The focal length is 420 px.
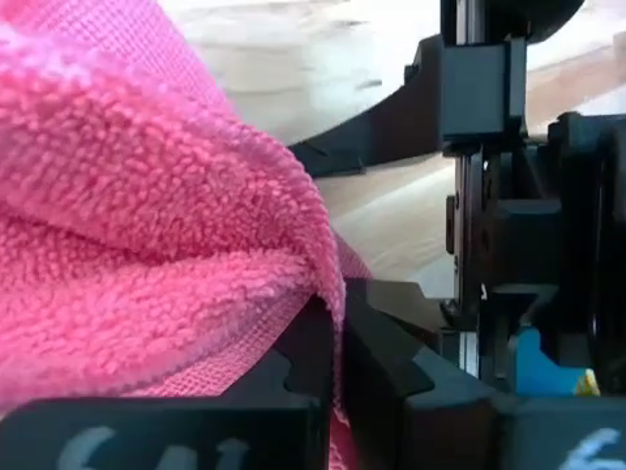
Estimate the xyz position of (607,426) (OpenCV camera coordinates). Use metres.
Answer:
(0.024, 0.016, 0.036)

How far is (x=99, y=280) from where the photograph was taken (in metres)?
0.113

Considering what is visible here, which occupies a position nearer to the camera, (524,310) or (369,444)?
(369,444)

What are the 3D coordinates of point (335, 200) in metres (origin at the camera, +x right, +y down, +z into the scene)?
(0.010, -0.015, 0.183)

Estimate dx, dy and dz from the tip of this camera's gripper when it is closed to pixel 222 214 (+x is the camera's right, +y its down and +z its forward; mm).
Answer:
(-30, -26, 6)

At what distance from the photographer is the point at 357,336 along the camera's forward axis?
0.081 meters

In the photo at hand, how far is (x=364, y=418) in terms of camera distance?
0.077 m

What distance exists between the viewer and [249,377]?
6.3 centimetres

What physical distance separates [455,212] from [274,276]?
0.063 meters

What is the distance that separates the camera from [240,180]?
0.373 feet

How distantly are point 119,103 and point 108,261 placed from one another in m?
0.044

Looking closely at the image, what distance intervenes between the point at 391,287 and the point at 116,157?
103 millimetres

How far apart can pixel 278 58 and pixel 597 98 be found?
1.065ft

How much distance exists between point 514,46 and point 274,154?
0.067 metres

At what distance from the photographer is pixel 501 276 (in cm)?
10.8

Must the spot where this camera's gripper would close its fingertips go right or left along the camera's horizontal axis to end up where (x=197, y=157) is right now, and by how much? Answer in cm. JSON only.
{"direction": "left", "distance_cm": 3.5}

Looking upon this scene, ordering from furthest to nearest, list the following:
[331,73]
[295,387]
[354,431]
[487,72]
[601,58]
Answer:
[601,58] > [331,73] > [487,72] > [354,431] > [295,387]

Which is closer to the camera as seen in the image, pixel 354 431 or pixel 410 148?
pixel 354 431

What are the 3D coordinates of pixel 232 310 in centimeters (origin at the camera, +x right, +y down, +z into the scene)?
(-2.1, 2.0, 11.0)

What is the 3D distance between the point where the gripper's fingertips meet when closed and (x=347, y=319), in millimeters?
21

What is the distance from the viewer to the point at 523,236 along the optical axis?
4.16 inches

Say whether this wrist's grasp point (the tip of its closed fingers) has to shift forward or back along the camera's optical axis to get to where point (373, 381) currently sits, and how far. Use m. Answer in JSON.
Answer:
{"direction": "back", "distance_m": 0.039}

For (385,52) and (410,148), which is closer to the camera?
(410,148)

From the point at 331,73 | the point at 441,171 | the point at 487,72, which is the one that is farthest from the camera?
the point at 441,171

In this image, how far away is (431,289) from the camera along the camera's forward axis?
22.7 cm

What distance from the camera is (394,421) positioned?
0.062m

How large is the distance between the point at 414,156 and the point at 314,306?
49mm
